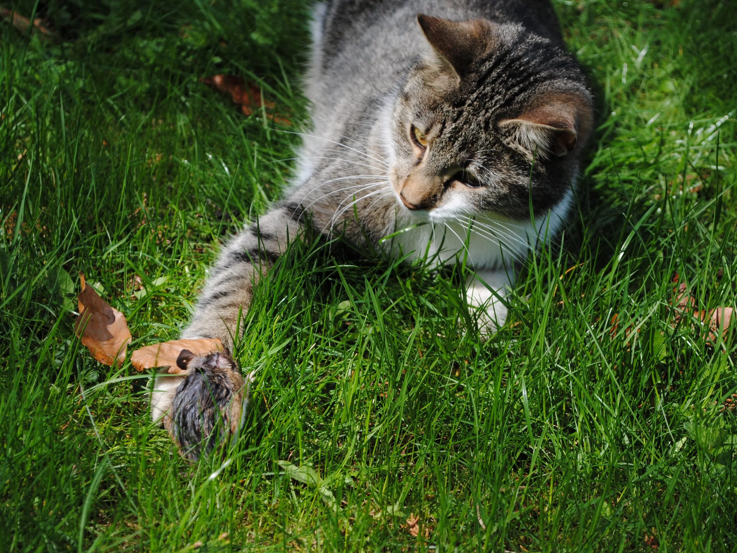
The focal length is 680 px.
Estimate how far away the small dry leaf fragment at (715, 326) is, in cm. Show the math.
Edge pixels: (732, 307), (707, 344)
Physical span ≈ 15.3 cm
Apparent span = √((732 - 707)² + (344 - 307)²) = 45 px
Depth = focal length · physical span / apparent span = 680 · 15.3 / 45 = 231.2 cm
